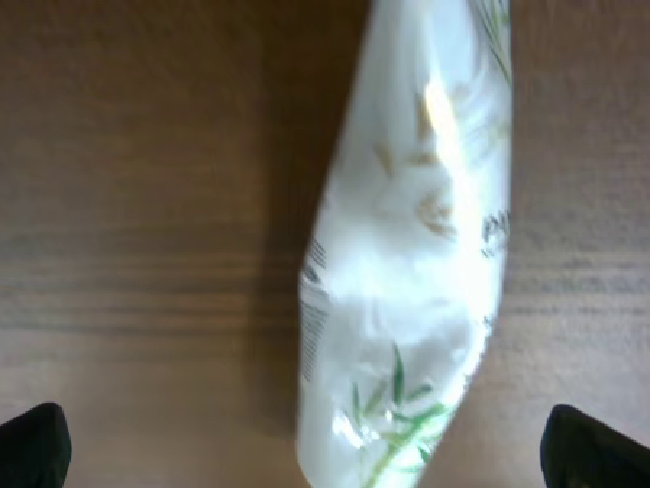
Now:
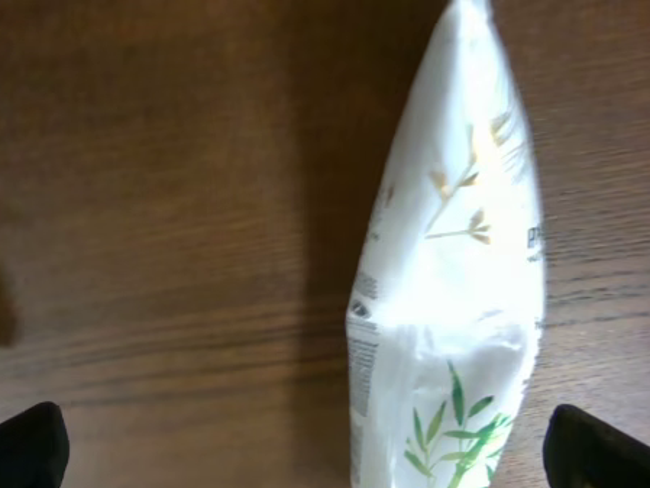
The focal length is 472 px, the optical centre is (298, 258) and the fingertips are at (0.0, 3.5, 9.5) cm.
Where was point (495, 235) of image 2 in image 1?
[445, 224]
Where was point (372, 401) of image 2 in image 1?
[317, 368]
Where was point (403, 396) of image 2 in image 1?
[346, 367]
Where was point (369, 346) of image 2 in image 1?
[319, 313]
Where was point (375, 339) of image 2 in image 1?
[325, 308]
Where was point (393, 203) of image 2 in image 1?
[342, 172]
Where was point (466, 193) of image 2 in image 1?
[415, 172]
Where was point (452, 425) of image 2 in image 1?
[389, 405]
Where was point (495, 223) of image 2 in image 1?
[446, 211]
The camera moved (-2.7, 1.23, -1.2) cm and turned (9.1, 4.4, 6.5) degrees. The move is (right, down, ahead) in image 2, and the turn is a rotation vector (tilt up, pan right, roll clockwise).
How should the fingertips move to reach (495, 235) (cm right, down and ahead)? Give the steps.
Same point in image 1: (445, 224)
Lens distortion: small
Corrected for the turn = (445, 224) rotated by (-9.1, -4.4, -6.5) degrees = (405, 285)
Parallax in x = 405 - 495 = -90 px
Pixels from centre = 405 - 298 = 107 px
Depth = (focal length * move right - pixels from centre * move ahead) / parallax = (472 * (-2.7) - 107 * (-1.2)) / (-90) = (-1274.4 - (-128.4)) / (-90) = -1146 / (-90) = 12.7 cm
Right of the camera = (x - centre x) * depth / focal length = (495 - 298) * 12.7 / 472 = 5.3 cm
Down from the camera = (y - centre y) * depth / focal length = (235 - 258) * 12.7 / 472 = -0.6 cm
Offset = (right, down, depth) - fingertips = (5.3, -0.6, 12.7) - (0.0, 3.5, 9.5) = (5.3, -4.1, 3.2) cm
Would the fingertips close on that exact spot? no
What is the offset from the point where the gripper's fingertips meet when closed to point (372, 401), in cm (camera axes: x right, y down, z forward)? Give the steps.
Same point in image 1: (317, 368)
Lens distortion: small
Corrected for the turn = (317, 368) rotated by (-9.1, -4.4, -6.5) degrees = (298, 450)
Parallax in x = 298 - 372 = -74 px
Pixels from centre = 298 - 298 = 0 px
Depth = (focal length * move right - pixels from centre * move ahead) / parallax = (472 * (-2.7) - 0 * (-1.2)) / (-74) = (-1274.4 - 0) / (-74) = -1274.4 / (-74) = 17.2 cm
Right of the camera = (x - centre x) * depth / focal length = (372 - 298) * 17.2 / 472 = 2.7 cm
Down from the camera = (y - centre y) * depth / focal length = (401 - 258) * 17.2 / 472 = 5.2 cm
Offset = (right, down, depth) - fingertips = (2.7, 5.2, 17.2) - (0.0, 3.5, 9.5) = (2.7, 1.7, 7.7) cm
Would the fingertips close on that exact spot? no
